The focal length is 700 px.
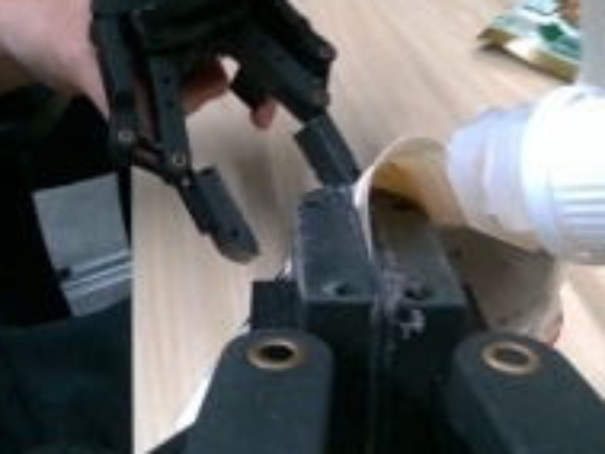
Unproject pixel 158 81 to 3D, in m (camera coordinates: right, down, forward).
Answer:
(-0.057, -0.058, 0.273)

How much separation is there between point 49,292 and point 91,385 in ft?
0.66

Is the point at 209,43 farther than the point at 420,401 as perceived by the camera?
Yes

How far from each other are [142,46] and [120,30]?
1.1 cm

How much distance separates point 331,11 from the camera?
512mm

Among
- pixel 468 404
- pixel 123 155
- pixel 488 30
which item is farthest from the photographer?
pixel 488 30

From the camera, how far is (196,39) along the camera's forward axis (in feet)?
0.93

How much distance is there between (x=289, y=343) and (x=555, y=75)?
344 mm

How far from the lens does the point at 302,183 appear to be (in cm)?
37.4

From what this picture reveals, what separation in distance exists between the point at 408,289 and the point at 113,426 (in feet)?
0.98

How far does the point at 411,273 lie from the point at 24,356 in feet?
1.17

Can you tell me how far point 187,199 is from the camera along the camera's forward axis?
27.4 centimetres

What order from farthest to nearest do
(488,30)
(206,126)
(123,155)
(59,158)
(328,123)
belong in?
(59,158)
(206,126)
(488,30)
(328,123)
(123,155)

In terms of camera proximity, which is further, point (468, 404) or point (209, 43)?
point (209, 43)

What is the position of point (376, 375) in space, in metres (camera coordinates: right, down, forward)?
(0.008, 0.017, 0.080)

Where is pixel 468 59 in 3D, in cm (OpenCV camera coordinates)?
(9.9, -10.0, 41.2)

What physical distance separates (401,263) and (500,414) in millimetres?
27

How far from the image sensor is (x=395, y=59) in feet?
1.44

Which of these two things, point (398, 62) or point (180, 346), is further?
point (398, 62)

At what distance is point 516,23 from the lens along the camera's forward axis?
0.39 metres

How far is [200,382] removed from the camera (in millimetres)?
294

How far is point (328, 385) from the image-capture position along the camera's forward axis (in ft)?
0.22

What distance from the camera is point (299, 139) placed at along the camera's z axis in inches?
12.05
